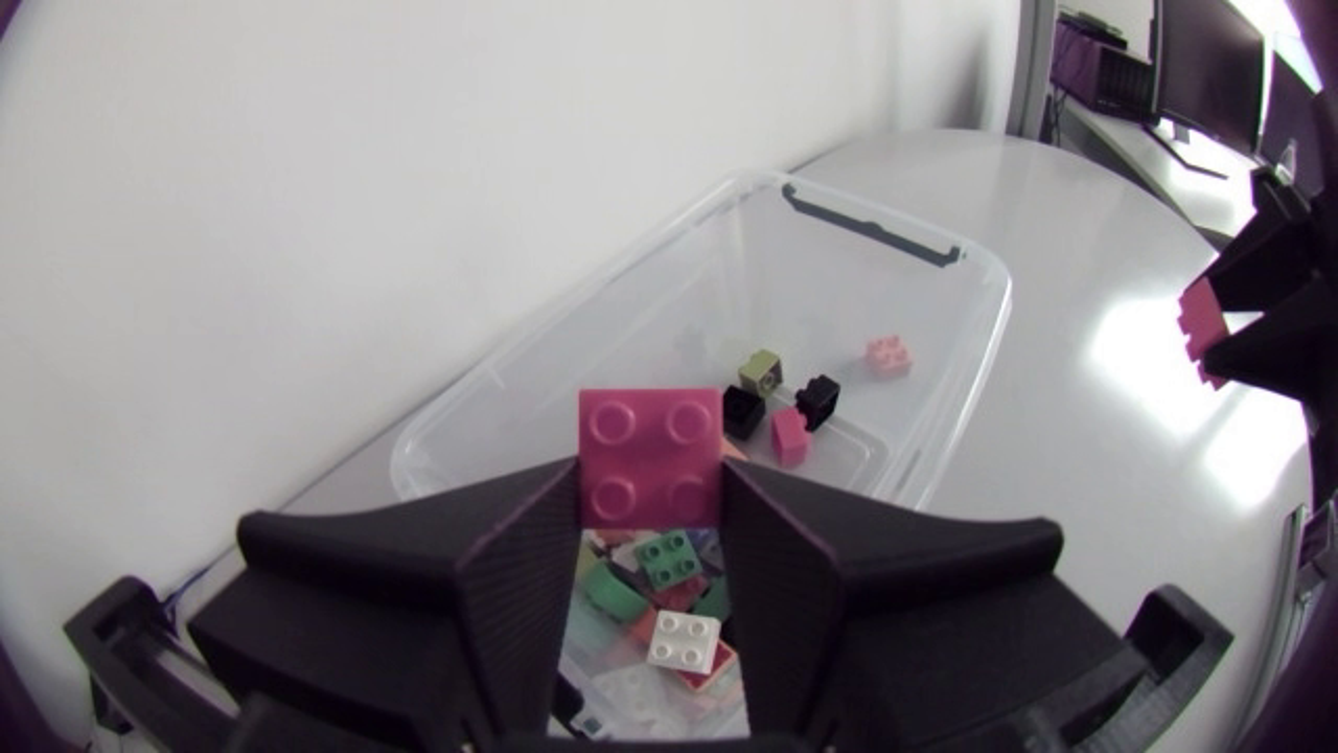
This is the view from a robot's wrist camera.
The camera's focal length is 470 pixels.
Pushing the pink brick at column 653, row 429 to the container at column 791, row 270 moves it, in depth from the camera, farther
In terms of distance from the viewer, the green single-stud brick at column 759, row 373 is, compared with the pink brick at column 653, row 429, farther.
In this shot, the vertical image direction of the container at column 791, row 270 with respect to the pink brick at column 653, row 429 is up.
